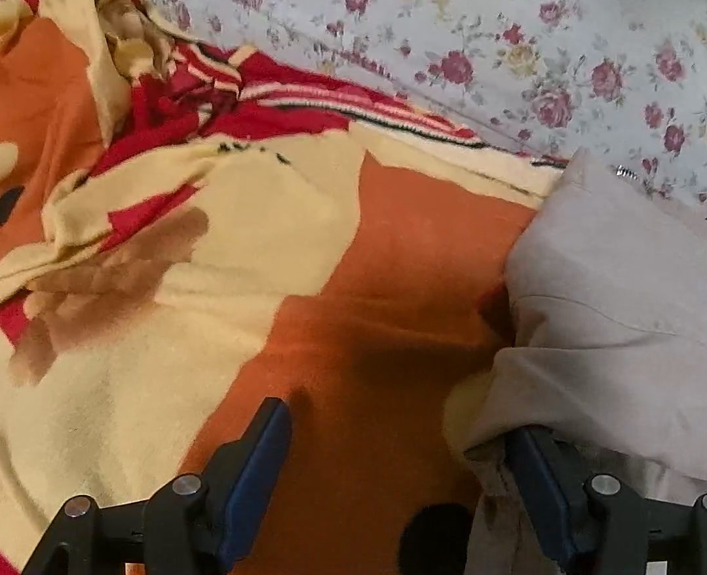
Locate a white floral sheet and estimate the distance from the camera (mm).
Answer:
[545,2], 214 mm

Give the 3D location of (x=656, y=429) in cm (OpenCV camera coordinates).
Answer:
(8.5, 4.0, 8.5)

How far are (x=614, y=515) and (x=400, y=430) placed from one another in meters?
0.087

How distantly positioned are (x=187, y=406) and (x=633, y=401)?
145 mm

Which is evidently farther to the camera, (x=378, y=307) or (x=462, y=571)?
(x=378, y=307)

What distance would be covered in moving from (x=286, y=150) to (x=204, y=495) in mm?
202

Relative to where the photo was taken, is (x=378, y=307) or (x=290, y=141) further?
(x=290, y=141)

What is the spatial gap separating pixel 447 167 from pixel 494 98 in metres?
0.074

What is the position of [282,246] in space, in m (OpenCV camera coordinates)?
(-0.032, -0.019, 0.181)

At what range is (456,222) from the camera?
0.675 ft

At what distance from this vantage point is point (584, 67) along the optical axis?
0.732 ft

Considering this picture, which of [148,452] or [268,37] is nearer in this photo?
[148,452]

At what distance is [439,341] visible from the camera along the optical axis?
15.2cm

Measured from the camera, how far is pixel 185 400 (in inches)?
5.24

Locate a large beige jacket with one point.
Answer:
(676, 330)

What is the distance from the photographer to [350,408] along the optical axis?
0.449 feet

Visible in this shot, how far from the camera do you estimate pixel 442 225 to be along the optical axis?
20.2 centimetres

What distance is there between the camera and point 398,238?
185mm

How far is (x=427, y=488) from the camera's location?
12.0cm
